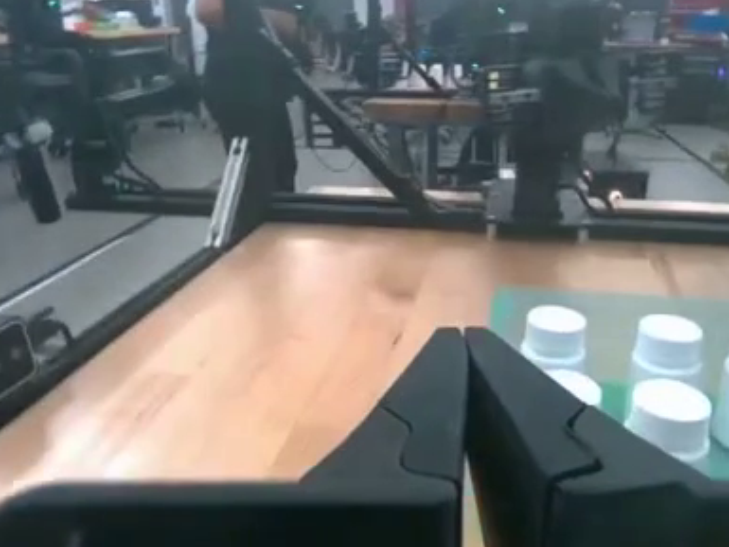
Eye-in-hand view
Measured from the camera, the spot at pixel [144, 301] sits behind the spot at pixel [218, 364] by ten centimetres.
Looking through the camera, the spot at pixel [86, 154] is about eighty-three centimetres away.
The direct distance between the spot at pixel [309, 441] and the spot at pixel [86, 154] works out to sixty-two centimetres.
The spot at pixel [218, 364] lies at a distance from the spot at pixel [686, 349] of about thirty-two centimetres.
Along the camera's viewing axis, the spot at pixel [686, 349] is thirty-four centimetres out.
